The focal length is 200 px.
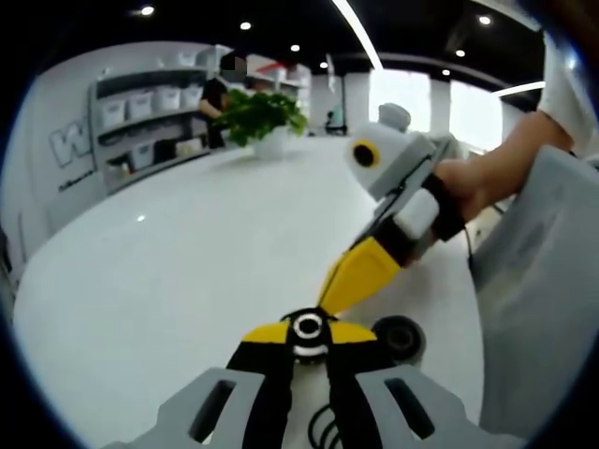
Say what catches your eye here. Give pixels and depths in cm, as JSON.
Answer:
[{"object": "potted plant", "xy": [257, 112], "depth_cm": 60.2}, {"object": "small metal wheel", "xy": [308, 328], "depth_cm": 11.8}]

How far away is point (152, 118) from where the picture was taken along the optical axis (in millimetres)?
1290

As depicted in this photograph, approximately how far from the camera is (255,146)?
0.726 m

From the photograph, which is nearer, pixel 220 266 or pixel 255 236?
pixel 220 266

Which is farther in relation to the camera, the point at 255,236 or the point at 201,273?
the point at 255,236

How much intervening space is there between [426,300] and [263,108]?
713 millimetres

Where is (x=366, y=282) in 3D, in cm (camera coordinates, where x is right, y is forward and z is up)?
(3.5, 10.7, -3.0)

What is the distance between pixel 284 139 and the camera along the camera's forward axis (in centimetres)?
71.5

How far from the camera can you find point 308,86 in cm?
371.4

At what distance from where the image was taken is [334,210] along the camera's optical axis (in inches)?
12.63

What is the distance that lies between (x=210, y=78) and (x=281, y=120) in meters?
1.948

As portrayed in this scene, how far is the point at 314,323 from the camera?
0.121 metres

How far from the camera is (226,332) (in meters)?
0.136

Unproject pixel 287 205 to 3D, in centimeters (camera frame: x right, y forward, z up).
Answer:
(-3.0, 34.2, 4.3)

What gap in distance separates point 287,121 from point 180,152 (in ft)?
6.257

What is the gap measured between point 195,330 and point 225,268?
0.081 metres

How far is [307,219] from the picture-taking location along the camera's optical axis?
294 millimetres

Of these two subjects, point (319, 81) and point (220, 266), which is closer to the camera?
point (220, 266)
